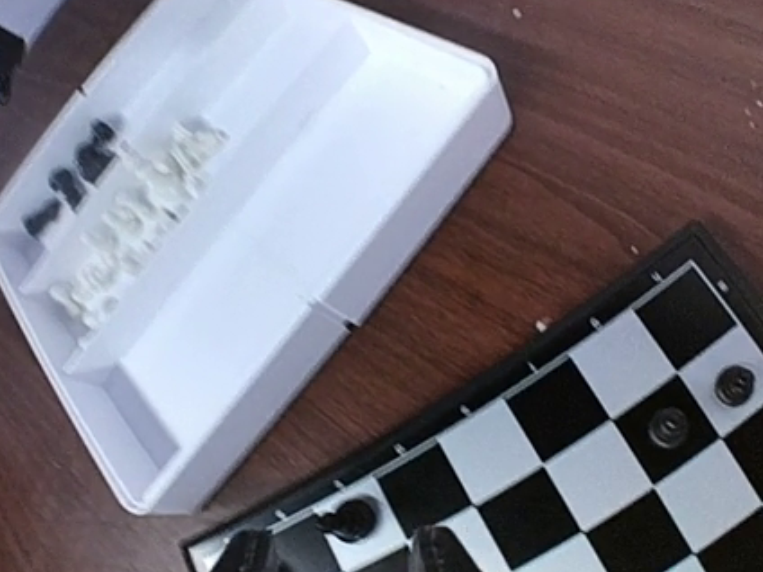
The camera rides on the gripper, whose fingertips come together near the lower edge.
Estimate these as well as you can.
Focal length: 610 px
<question>What's the along-axis gap between the gripper tips and the black-and-grey chessboard at (738, 545), in metres?</question>
<answer>About 0.046 metres.</answer>
<question>In the gripper's own coordinates, how far up or down is the white rectangular divided plastic tray at (317, 128) from its approach axis, in metres?</question>
<answer>The white rectangular divided plastic tray at (317, 128) is 0.001 metres up.</answer>
<question>Left/right offset of the black-and-grey chessboard at (738, 545) with respect to the end effector, in metres?</question>
<answer>Something like 0.146 metres right.</answer>
<question>Camera frame question: should the TCP go up or down to point at the black-and-grey chessboard at (738, 545)?</question>
<answer>Move down in the image.</answer>
<question>Must the end effector translate rightward to align with the white rectangular divided plastic tray at (317, 128)? Write 1 for yes and 0 for no.</question>
<answer>0</answer>
<question>How far ahead, along the approach direction, is the small black plastic chessman at (353, 522) from the gripper fingers, in metres?</question>
<answer>0.101 metres more.</answer>
<question>Quick one: lateral offset from the jaws to the small black plastic chessman at (353, 522), in metres?</question>
<answer>For the small black plastic chessman at (353, 522): 0.006 metres right.</answer>
